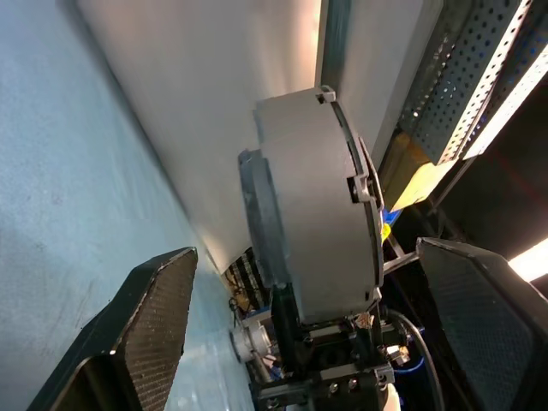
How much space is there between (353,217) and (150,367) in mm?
62

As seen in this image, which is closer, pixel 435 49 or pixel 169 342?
pixel 169 342

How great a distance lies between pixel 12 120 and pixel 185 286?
0.568 ft

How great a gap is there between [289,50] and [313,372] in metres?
0.537

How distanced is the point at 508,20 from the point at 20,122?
2.295ft

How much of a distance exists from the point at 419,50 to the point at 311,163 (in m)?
0.752

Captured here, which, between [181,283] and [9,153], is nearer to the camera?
[181,283]

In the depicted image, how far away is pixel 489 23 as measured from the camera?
58.5cm

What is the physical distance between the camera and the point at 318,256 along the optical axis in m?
0.097

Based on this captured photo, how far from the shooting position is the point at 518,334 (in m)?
0.063

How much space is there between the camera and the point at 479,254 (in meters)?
0.080

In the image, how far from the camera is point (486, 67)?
62.5 centimetres

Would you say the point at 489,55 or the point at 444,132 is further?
the point at 444,132

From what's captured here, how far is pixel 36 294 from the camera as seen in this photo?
0.155 metres

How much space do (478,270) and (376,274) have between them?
33mm

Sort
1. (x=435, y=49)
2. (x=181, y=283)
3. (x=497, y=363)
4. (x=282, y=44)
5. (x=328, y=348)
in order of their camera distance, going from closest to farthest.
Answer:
1. (x=497, y=363)
2. (x=181, y=283)
3. (x=328, y=348)
4. (x=282, y=44)
5. (x=435, y=49)

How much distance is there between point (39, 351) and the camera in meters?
0.143

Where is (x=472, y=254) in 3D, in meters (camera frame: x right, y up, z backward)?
(0.047, -0.011, -0.080)

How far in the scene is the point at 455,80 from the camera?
2.276ft

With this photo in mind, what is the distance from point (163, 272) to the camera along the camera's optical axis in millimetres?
81

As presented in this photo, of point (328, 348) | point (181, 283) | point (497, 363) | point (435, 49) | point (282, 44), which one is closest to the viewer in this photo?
point (497, 363)

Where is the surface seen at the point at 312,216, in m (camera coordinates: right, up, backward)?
(0.010, -0.002, -0.094)

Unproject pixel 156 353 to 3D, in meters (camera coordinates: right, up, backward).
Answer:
(-0.026, -0.032, -0.074)
